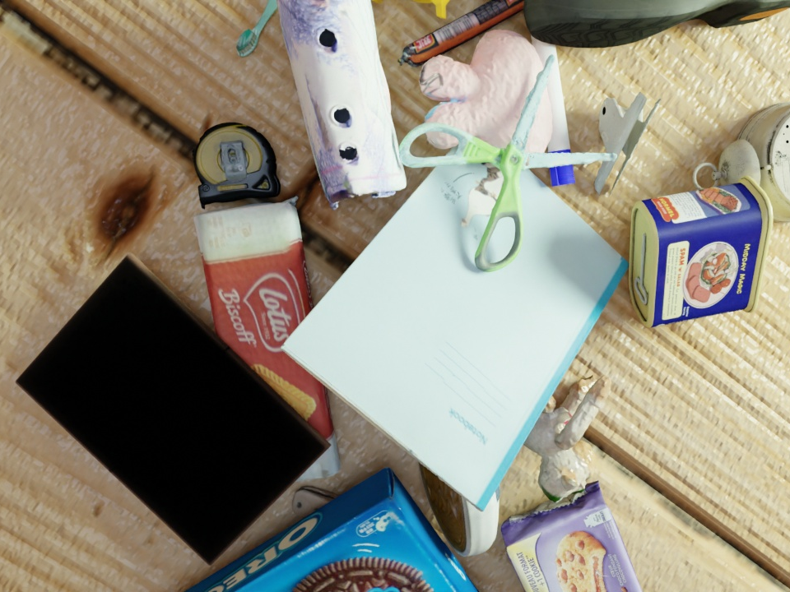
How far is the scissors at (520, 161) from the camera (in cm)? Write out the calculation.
Edge pixels: (399, 157), (555, 59)
Physical size across the line of sight ≈ 13.7 cm
Size in pixels = √((555 − 399)² + (157 − 59)²) = 184 px
Focal length ≈ 760 px
Distance = focal length × physical size / size in pixels = 760 × 13.7 / 184 = 56.6 cm
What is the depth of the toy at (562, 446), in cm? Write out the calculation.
Edge pixels: (579, 380), (551, 500)
Physical size across the line of sight ≈ 10.0 cm
Size in pixels = √((579 − 551)² + (500 − 380)²) = 123 px
Distance = focal length × physical size / size in pixels = 760 × 10.0 / 123 = 61.8 cm
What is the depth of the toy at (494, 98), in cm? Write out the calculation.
Edge pixels: (421, 92), (547, 92)
Physical size across the line of sight ≈ 9.8 cm
Size in pixels = 547 − 421 = 126 px
Distance = focal length × physical size / size in pixels = 760 × 9.8 / 126 = 59.1 cm
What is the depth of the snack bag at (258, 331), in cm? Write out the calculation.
Edge pixels: (252, 204), (299, 480)
Physical size across the line of sight ≈ 22.2 cm
Size in pixels = √((299 − 252)² + (480 − 204)²) = 280 px
Distance = focal length × physical size / size in pixels = 760 × 22.2 / 280 = 60.3 cm
